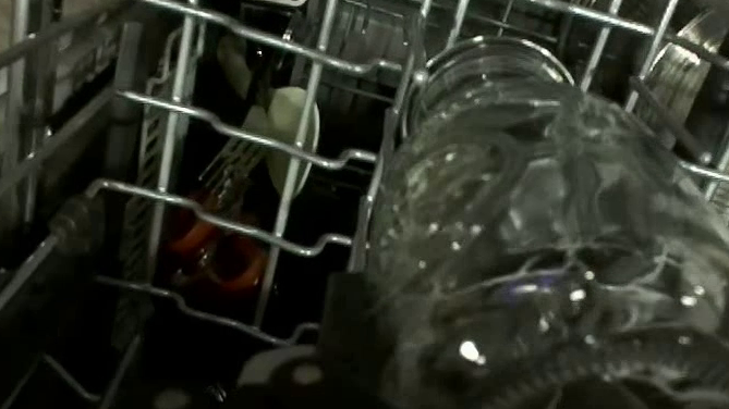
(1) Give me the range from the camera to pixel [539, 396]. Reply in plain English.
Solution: From where the picture was taken, pixel [539, 396] is about 4.6 inches away.
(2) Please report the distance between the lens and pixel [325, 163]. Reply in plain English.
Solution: Pixel [325, 163] lies at roughly 12.5 inches from the camera.
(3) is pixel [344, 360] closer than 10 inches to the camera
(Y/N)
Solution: Y.
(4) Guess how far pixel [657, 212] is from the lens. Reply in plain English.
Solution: The photo places pixel [657, 212] at a depth of 5.5 inches.
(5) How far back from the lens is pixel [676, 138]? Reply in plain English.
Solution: The camera depth at pixel [676, 138] is 12.8 inches.
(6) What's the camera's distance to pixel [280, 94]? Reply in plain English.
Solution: Pixel [280, 94] appears at a camera distance of 20.9 inches.
